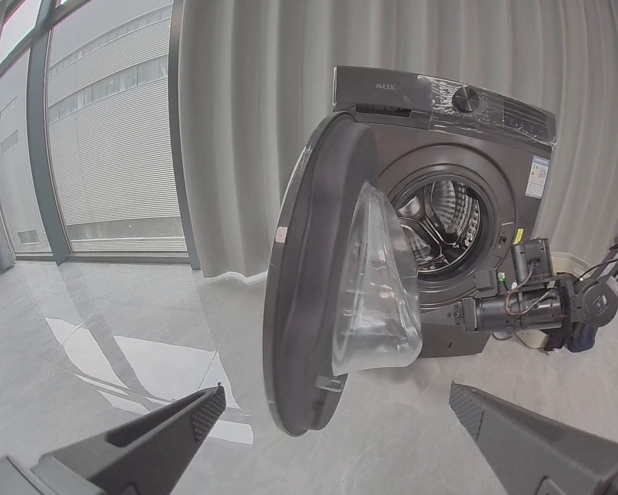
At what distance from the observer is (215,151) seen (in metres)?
1.055

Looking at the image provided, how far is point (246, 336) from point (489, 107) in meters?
1.050

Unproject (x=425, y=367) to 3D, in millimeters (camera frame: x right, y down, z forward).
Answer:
(396, 413, 708)

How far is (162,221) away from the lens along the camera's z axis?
1.450m

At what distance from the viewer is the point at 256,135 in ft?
3.391

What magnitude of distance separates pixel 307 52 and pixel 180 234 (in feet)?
4.098

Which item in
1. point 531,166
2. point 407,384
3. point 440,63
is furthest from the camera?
point 440,63

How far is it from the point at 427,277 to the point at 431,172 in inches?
12.24

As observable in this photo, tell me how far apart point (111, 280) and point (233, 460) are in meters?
1.395

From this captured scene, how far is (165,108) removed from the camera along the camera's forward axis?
3.632ft

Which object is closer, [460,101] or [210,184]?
[460,101]

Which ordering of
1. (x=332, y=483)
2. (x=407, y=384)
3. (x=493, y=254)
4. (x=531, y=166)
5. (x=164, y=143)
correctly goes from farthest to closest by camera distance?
(x=164, y=143)
(x=407, y=384)
(x=493, y=254)
(x=531, y=166)
(x=332, y=483)

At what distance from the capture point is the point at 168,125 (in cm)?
114.7

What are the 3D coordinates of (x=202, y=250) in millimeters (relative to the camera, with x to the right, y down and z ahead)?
(-554, 9, 1210)

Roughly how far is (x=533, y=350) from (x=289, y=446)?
3.318 feet

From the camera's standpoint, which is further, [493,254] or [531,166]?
[493,254]

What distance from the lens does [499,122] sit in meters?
0.428

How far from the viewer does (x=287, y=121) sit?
97.6 centimetres

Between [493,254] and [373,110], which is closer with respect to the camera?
[373,110]

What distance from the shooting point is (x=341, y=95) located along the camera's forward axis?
0.467 m

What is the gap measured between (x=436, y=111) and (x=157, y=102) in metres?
1.373

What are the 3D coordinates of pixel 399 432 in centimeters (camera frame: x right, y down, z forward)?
(23.6, 49.5, 50.5)

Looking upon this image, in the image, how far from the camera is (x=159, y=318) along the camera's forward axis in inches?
38.50
